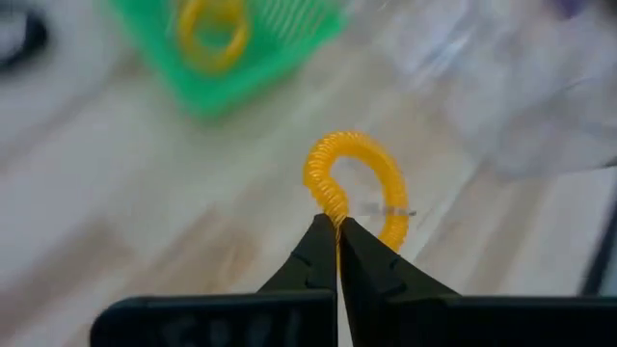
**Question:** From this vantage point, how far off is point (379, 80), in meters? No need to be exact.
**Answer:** That's 0.27 m.

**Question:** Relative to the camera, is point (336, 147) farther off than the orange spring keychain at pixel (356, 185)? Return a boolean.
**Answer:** False

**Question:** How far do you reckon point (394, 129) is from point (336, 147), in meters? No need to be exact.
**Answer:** roughly 0.15 m

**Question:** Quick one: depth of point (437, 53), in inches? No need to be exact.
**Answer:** Estimated at 12 in.

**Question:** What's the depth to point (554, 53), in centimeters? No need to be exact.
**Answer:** Estimated at 36 cm.

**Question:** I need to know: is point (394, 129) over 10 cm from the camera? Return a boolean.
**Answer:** True

